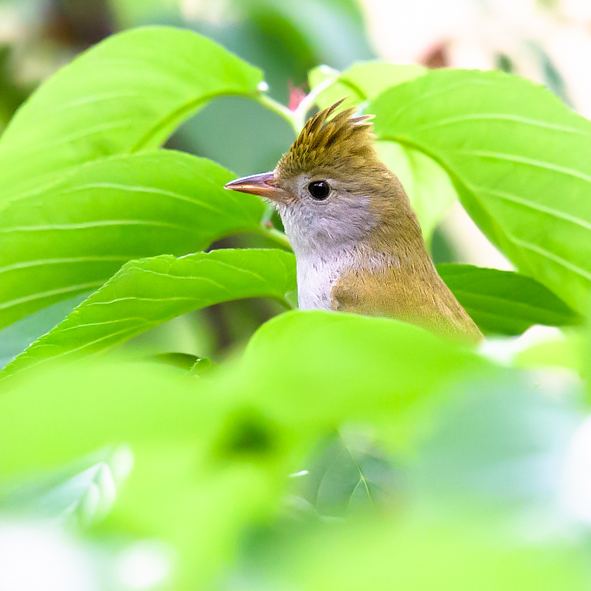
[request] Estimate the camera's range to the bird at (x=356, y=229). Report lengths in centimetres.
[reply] It's roughly 20.5 centimetres from the lens.
